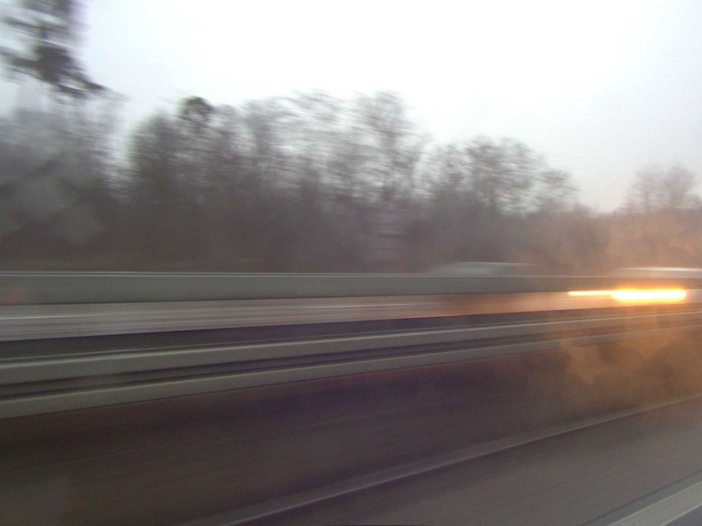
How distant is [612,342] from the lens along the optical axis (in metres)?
5.52

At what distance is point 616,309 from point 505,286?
9.44ft

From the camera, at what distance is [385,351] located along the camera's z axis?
388 centimetres

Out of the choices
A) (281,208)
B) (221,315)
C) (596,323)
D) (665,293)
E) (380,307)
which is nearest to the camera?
(221,315)

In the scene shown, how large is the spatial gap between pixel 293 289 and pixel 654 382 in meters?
4.03

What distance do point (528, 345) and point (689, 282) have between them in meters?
4.23

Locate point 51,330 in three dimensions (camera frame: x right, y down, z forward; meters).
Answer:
(-2.16, 0.47, 3.29)

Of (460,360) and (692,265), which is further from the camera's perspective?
(692,265)

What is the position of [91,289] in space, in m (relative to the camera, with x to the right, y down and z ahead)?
(-1.74, 0.17, 3.04)

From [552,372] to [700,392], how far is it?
5.82 ft

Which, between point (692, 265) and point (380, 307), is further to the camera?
point (692, 265)

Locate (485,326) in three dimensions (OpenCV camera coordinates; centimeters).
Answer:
(146, 66, 457)

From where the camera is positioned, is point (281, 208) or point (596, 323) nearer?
point (596, 323)

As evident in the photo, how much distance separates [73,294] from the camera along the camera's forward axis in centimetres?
300

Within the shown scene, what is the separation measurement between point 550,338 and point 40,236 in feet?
15.9

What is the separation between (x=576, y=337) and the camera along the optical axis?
5108mm

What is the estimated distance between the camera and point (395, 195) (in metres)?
32.1

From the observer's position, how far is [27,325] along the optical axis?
3.09 metres

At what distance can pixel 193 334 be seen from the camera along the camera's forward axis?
322cm

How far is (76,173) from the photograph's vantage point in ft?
118

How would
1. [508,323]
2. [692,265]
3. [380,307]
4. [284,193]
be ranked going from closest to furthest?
[380,307] → [508,323] → [692,265] → [284,193]

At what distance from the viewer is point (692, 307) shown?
24.5 feet

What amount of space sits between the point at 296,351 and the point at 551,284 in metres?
3.34
